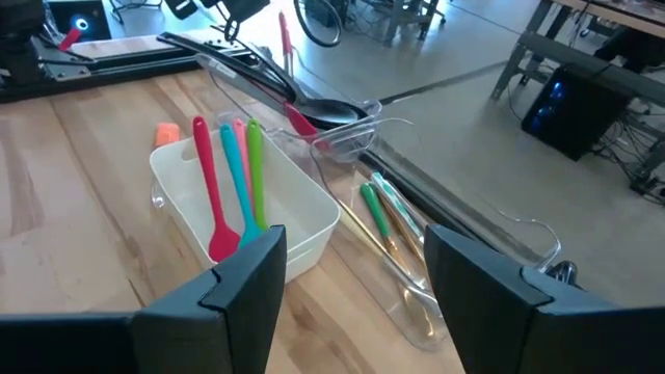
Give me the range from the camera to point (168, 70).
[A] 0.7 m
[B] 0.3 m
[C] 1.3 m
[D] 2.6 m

A

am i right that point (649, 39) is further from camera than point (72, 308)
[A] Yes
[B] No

A

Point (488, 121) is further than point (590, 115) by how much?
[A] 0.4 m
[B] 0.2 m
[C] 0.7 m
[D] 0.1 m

A

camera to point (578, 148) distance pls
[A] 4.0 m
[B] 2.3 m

B

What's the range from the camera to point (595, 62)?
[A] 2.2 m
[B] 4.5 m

A

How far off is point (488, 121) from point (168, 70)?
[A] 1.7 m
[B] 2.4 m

B

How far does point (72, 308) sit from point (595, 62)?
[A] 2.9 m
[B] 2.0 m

A

